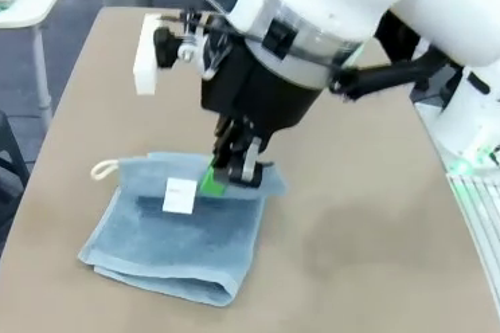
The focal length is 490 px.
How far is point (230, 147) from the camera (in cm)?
41.2
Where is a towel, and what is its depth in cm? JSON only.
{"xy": [194, 255], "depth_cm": 53.4}
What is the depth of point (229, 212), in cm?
57.5
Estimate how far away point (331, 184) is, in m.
0.63
